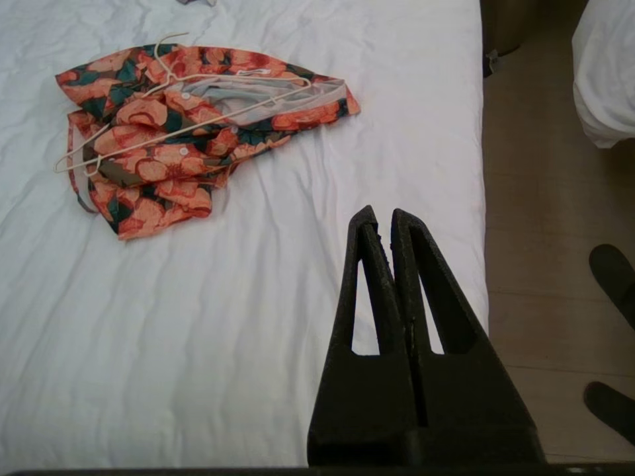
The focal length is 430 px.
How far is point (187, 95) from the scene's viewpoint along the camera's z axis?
67.6 centimetres

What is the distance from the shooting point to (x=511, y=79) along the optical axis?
5.315 ft

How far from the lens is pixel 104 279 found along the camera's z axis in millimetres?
597

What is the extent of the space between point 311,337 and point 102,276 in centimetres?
29.5

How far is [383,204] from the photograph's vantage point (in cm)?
63.1

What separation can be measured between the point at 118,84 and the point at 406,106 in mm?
472

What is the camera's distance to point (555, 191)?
135.0cm

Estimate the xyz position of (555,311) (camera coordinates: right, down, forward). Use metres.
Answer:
(0.679, 0.210, 1.151)

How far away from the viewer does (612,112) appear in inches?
40.59

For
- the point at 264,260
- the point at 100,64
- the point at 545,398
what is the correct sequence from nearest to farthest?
the point at 264,260
the point at 100,64
the point at 545,398

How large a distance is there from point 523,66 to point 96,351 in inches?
69.98

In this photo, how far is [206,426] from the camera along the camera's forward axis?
50.2 cm

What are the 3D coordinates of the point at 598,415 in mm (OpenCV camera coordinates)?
(698, 442, 987)

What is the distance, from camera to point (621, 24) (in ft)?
3.123

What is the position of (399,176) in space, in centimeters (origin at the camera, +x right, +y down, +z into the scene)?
(13.1, -9.7, 66.6)

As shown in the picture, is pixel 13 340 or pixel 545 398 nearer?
pixel 13 340

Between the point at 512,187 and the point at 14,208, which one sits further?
the point at 512,187

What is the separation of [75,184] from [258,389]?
0.420 meters

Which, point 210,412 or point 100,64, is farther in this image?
point 100,64

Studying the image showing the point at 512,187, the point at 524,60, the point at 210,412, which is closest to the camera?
the point at 210,412

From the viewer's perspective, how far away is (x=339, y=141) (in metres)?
0.683

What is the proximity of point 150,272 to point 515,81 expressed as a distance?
1.574 m

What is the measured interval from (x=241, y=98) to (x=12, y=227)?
0.376m
